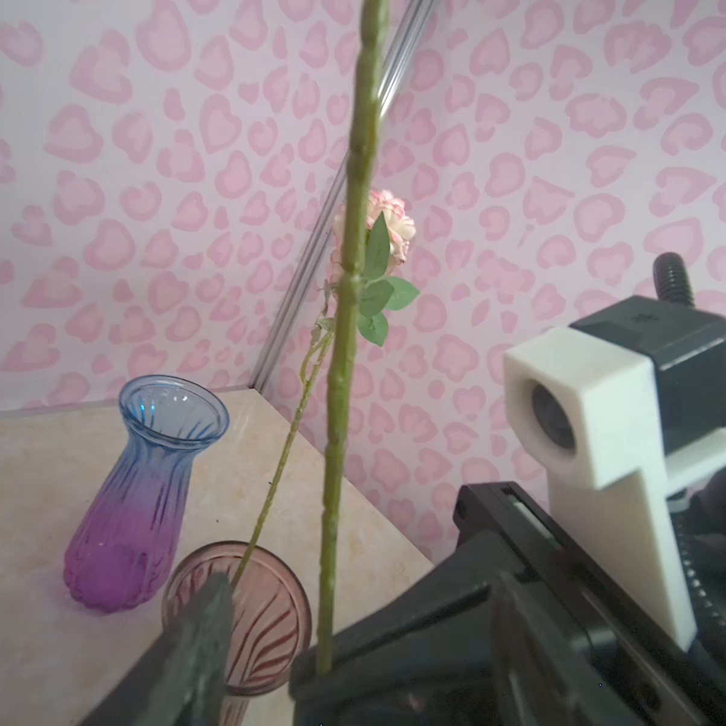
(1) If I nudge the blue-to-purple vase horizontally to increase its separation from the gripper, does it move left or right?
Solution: Left.
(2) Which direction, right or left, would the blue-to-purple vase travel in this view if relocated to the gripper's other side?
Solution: Right.
